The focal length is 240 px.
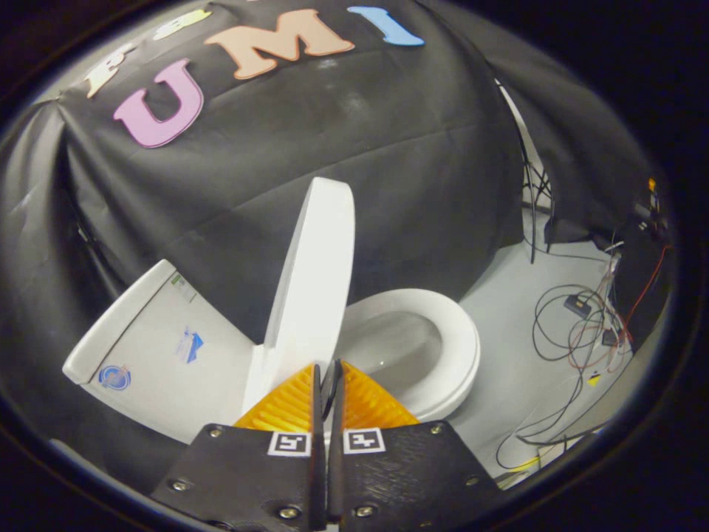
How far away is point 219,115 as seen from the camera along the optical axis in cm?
45.7

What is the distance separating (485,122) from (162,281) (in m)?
1.009

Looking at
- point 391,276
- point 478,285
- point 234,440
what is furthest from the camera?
point 478,285

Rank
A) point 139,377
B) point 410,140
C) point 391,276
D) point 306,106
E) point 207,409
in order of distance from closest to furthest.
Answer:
point 139,377 < point 207,409 < point 306,106 < point 410,140 < point 391,276

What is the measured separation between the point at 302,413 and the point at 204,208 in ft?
2.296

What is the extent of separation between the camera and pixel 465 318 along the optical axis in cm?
36.6

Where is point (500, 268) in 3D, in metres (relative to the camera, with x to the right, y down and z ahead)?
(0.685, 0.006, 0.987)

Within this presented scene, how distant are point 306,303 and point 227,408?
392 mm

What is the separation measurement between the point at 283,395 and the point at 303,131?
0.655 meters

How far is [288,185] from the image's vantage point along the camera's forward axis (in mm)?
603

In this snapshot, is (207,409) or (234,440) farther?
(207,409)

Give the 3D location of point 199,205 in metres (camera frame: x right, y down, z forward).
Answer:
(-0.440, -0.210, 0.577)

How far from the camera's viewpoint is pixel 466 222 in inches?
29.33

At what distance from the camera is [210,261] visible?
0.667 m

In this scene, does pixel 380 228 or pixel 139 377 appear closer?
pixel 139 377

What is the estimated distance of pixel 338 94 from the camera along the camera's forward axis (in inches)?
19.08

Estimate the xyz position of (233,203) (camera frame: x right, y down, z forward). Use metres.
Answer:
(-0.332, -0.206, 0.598)

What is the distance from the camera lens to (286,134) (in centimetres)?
52.9

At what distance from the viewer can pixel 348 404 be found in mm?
93

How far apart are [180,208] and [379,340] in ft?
2.259

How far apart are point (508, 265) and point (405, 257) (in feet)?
1.989

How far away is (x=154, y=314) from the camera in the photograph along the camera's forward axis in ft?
0.977

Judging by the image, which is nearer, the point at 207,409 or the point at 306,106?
the point at 207,409
